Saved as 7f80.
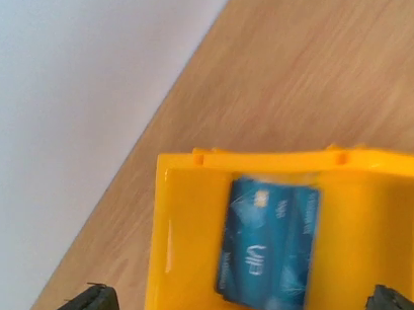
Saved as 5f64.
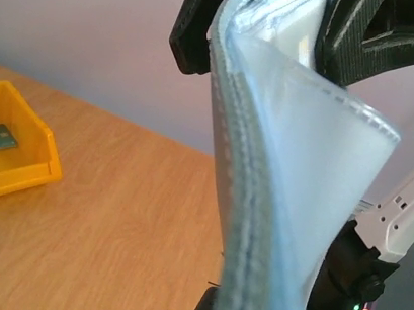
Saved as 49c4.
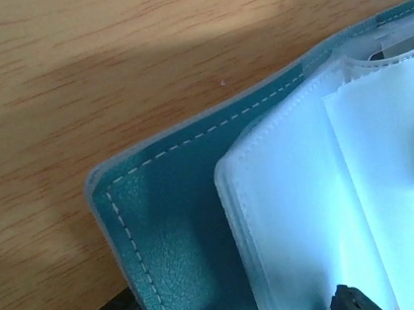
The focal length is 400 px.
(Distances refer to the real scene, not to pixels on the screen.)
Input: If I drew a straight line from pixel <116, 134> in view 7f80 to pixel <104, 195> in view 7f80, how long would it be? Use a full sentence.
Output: The real-world distance between pixel <116, 134> in view 7f80 and pixel <104, 195> in view 7f80 is approximately 7.2 cm.
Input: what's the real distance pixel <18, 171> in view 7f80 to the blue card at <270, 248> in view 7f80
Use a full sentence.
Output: The distance from pixel <18, 171> in view 7f80 to the blue card at <270, 248> in view 7f80 is 20.7 cm.
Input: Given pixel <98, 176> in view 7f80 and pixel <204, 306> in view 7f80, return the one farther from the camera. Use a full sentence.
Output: Of the two, pixel <98, 176> in view 7f80 and pixel <204, 306> in view 7f80, the farther is pixel <98, 176> in view 7f80.
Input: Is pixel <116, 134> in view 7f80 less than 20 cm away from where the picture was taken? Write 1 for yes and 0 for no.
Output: 0
